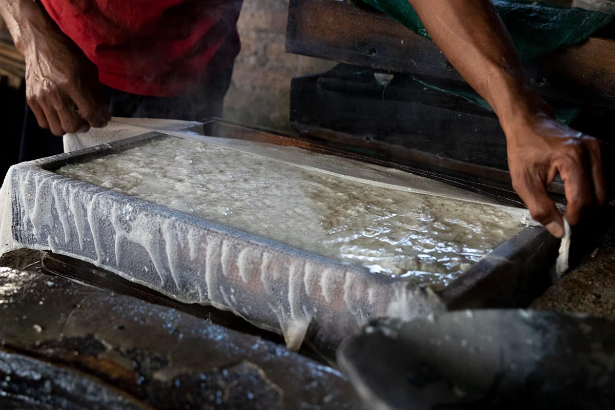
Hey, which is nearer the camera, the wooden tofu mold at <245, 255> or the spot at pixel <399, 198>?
the wooden tofu mold at <245, 255>
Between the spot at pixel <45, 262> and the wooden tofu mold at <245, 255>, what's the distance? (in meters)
about 0.342m
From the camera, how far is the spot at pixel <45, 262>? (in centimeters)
about 119.8cm
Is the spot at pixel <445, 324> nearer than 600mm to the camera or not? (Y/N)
N
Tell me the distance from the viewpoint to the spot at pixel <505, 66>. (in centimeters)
about 112.2cm
